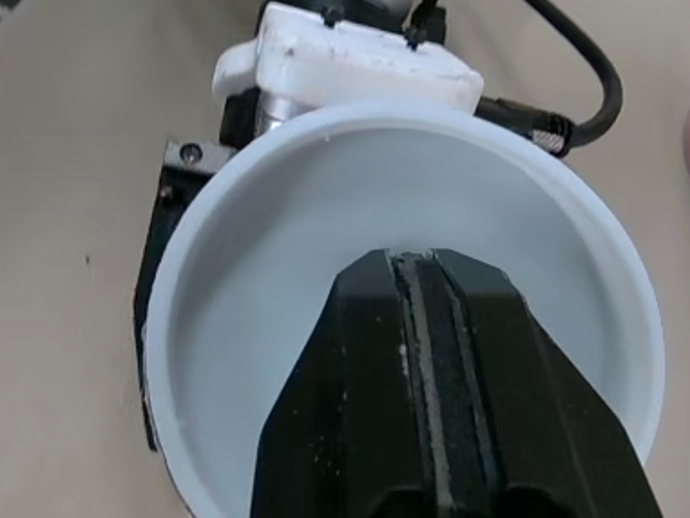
(1) Need to know how much deeper the point at <11, 182> is than the point at <529, 270>.
a: 4.8 in
b: 2.7 in
Solution: a
(2) Give me the range from the camera to the point at <118, 147>.
a: 90.3 in
b: 9.1 in
c: 41.9 in
d: 19.5 in
Solution: b
(3) At what distance from the camera does the point at <22, 125> appear?
a: 4.9 in
b: 8.8 in
Solution: b
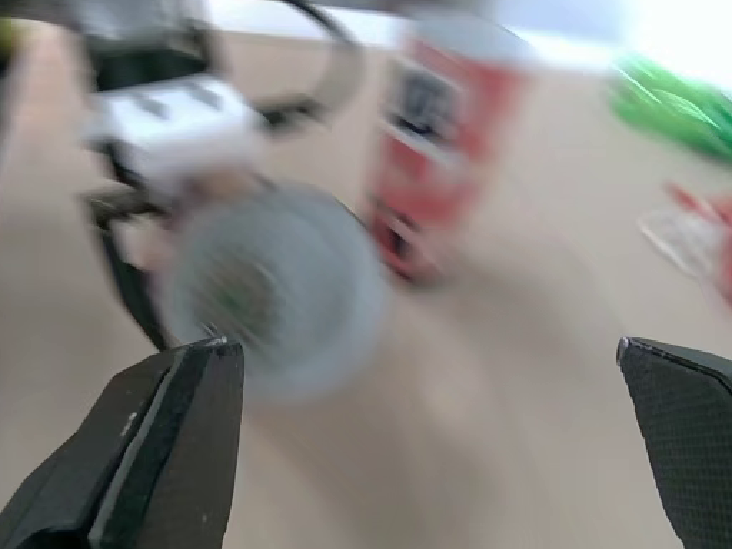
(4) Need to know how much deeper the point at <698, 272> is than the point at <203, 403>.
a: 8.9 in
b: 13.6 in
Solution: b
(5) Give me the range from the camera to the point at <398, 242>.
a: 13.5 in
b: 21.5 in
Solution: a
(6) At what distance from the camera does the point at <602, 115> appear?
a: 50.3 in
b: 25.2 in
Solution: b
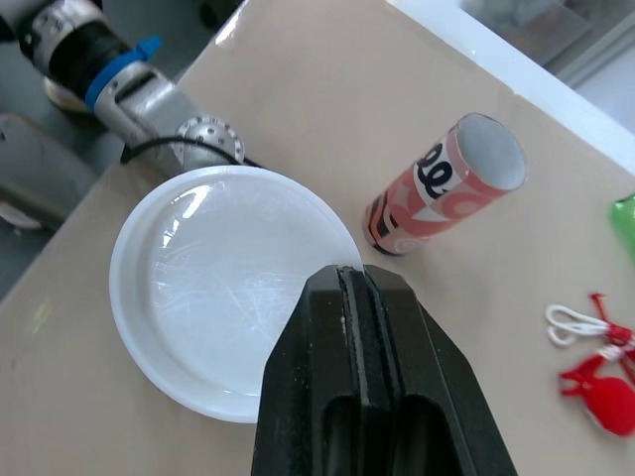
(7) Need to know how much deeper the point at <597, 62> is than the point at <562, 405>.
a: 26.0 in
b: 16.4 in
Solution: a
(8) Give me the range from the camera to the point at <223, 70>.
a: 10.8 in
b: 15.7 in
Solution: b
(9) At what distance from the camera does the point at <245, 66> appear?
a: 51.3 in
b: 16.2 in
c: 28.8 in
Solution: b
